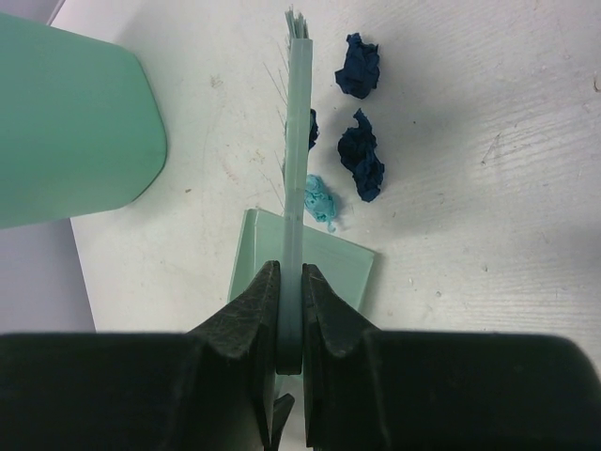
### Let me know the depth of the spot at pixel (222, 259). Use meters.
Roughly 0.413 m

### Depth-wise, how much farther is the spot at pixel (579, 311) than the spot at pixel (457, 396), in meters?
Roughly 0.178 m

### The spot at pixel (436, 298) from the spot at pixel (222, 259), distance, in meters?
Roughly 0.238 m

